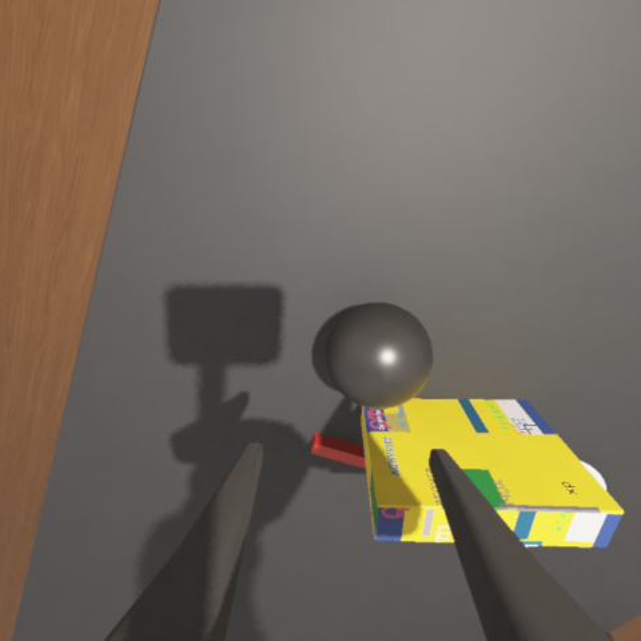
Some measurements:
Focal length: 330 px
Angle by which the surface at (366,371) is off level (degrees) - 21 deg
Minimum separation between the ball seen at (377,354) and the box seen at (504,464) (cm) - 2 cm
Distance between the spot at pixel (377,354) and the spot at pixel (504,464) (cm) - 9 cm
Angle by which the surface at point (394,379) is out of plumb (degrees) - 80 deg
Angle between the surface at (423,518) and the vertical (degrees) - 90 deg
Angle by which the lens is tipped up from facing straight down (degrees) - 23 deg
